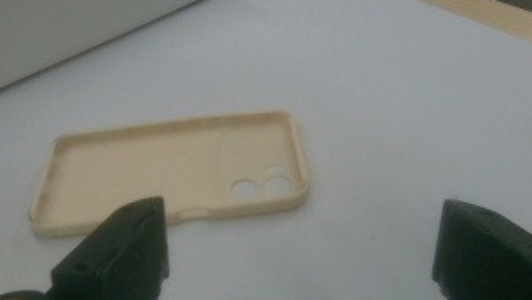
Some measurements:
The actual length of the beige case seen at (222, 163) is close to 16.7 centimetres.
